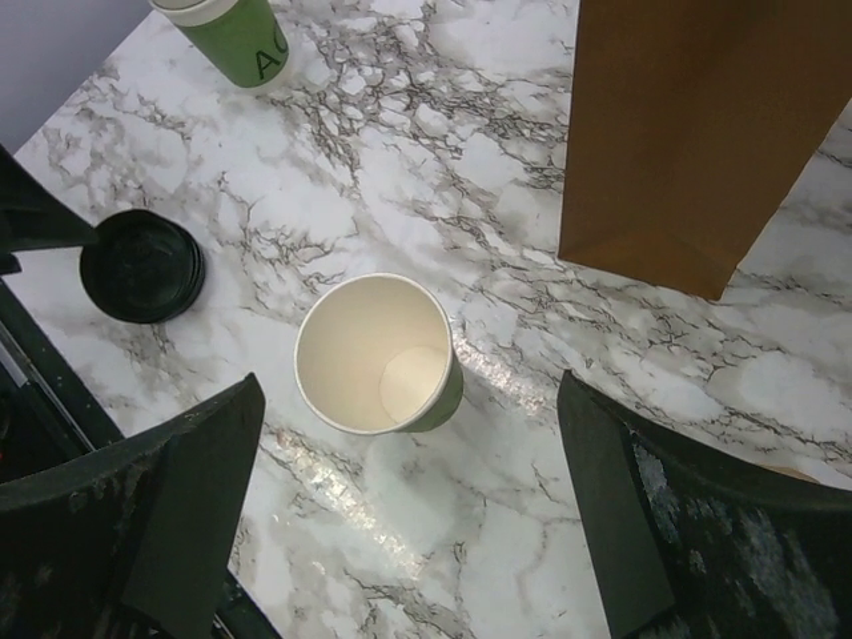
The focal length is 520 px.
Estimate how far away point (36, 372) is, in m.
0.468
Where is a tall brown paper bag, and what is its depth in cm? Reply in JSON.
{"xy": [706, 103], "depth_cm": 22.0}
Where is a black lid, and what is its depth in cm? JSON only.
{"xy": [143, 269], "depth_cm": 43.8}
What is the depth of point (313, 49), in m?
0.505
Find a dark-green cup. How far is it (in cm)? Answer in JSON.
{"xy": [237, 33], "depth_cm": 43.4}
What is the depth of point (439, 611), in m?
0.331
